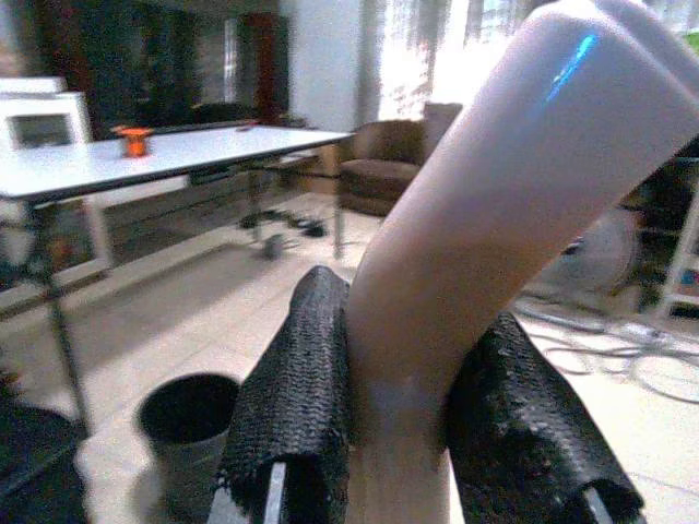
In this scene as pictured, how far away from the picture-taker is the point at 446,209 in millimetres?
63

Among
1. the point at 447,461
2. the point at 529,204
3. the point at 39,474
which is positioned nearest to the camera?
the point at 529,204

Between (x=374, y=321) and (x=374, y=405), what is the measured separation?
0.047 ft

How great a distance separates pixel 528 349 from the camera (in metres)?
0.070

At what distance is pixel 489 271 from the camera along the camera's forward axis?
0.059 m

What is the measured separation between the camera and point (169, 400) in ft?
3.207

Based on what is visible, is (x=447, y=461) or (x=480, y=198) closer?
(x=480, y=198)

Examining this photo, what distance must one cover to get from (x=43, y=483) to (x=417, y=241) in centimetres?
105.7

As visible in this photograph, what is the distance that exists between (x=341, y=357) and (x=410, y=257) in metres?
0.018

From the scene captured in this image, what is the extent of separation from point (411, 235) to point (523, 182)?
0.058ft

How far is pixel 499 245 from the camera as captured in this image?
0.193 ft

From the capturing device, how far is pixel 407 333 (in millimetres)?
65

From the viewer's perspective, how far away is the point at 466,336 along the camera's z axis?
0.210 feet

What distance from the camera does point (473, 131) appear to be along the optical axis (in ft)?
0.209

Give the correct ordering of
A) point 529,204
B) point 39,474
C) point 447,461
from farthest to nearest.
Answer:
point 39,474 → point 447,461 → point 529,204

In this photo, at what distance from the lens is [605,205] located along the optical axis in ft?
0.211

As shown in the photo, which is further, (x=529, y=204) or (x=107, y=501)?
(x=107, y=501)

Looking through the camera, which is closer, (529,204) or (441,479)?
(529,204)

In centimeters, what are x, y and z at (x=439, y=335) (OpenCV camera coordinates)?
(1.3, 1.1, 6.4)

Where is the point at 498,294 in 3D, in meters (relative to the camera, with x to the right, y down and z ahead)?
(0.021, 0.005, 0.062)

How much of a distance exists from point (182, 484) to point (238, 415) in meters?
0.961

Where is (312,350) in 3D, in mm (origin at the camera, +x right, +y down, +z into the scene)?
(-5, 14, 64)

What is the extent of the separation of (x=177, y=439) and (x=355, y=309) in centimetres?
108.4
